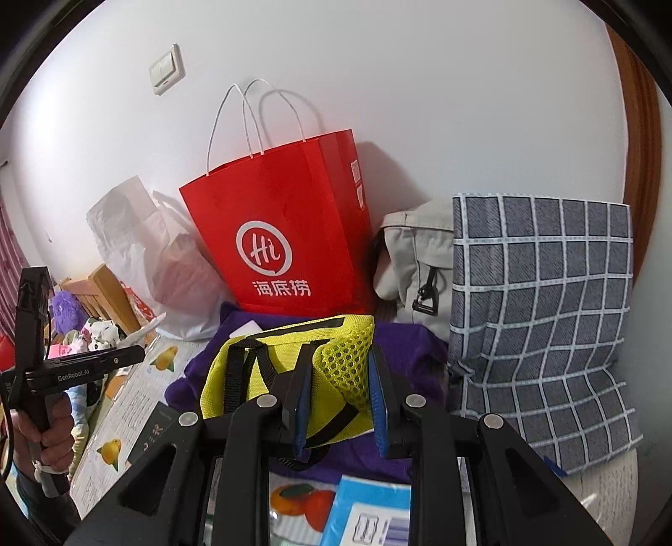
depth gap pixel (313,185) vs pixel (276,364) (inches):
5
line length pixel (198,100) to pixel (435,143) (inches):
16
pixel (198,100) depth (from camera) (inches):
13
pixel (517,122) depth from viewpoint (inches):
10
